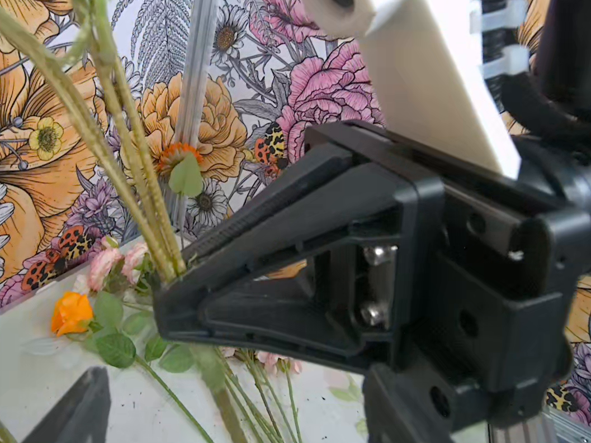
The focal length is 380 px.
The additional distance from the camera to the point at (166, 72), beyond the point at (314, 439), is 173 mm.
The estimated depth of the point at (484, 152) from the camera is 112 mm.
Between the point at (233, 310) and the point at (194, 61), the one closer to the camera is the point at (233, 310).
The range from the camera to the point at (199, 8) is 719 mm.
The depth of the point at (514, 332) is 108 mm.
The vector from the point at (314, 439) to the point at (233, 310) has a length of 495 mm.
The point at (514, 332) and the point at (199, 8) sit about 793 mm from each other.
